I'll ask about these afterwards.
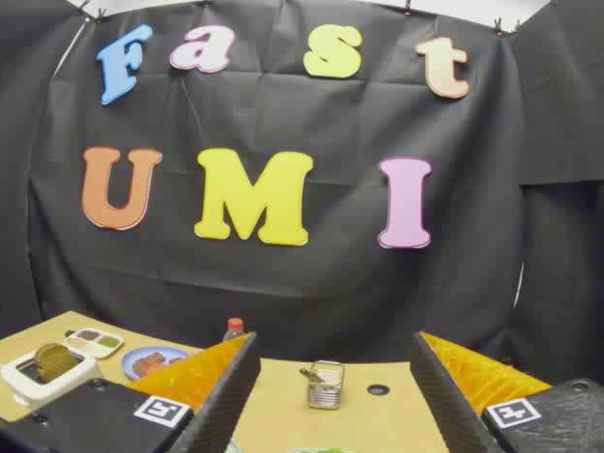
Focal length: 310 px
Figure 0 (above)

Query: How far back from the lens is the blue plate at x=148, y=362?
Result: 66.8 cm
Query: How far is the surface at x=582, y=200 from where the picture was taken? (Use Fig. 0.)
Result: 56.0 cm
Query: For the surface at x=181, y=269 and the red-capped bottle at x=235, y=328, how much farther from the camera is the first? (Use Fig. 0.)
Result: 32.7 cm
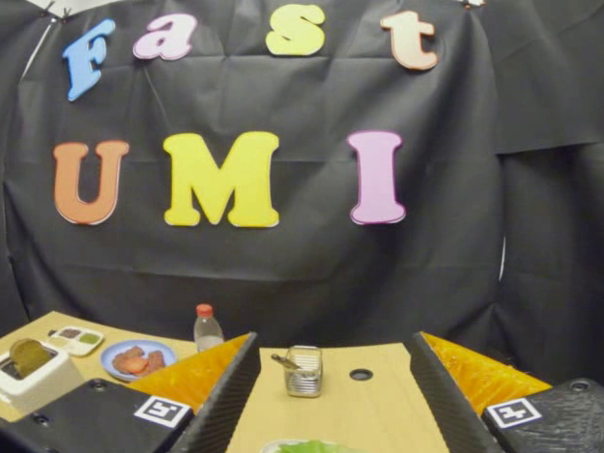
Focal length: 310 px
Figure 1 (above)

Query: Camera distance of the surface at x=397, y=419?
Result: 46.7 cm
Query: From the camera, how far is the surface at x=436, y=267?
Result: 90.8 cm
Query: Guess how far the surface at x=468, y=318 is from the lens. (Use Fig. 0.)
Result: 89.0 cm
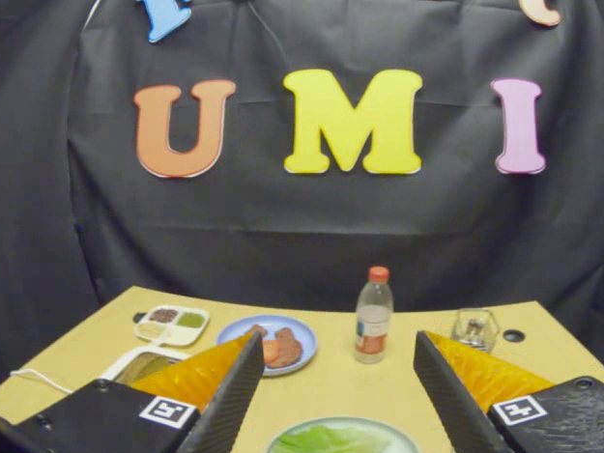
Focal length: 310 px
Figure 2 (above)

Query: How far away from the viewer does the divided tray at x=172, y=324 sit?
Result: 64.6 cm
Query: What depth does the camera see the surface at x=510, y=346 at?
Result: 50.3 cm
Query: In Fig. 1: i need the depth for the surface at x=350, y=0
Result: 78.5 cm
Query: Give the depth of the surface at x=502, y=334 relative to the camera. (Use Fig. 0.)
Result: 84.9 cm
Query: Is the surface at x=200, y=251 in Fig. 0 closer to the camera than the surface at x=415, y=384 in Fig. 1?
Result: No
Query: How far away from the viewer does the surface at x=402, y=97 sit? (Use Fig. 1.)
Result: 83.8 cm
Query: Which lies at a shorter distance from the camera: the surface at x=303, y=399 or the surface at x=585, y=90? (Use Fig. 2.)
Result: The surface at x=303, y=399
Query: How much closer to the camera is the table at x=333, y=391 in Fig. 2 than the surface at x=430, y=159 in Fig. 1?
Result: 39.0 cm
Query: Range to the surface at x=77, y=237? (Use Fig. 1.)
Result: 86.5 cm
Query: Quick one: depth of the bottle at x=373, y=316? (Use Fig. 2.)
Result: 50.5 cm
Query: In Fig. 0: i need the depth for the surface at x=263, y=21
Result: 86.2 cm
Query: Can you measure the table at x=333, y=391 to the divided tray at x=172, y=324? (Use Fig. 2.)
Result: 39.7 cm
